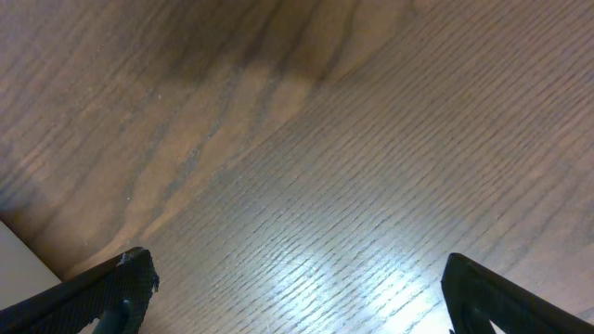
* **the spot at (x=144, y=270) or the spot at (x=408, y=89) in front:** the spot at (x=144, y=270)
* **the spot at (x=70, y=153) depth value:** 19.0 cm
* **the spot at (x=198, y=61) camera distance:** 17.7 cm
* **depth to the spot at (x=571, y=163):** 18.1 cm
